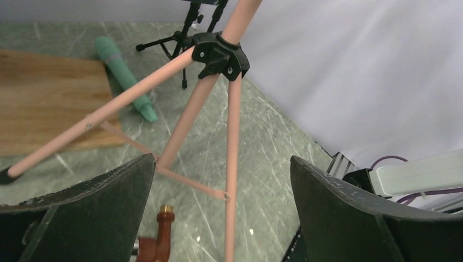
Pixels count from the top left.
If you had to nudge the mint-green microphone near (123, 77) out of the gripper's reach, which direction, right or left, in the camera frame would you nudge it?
left

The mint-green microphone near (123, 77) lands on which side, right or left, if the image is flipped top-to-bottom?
left

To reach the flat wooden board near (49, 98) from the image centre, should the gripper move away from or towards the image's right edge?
away from

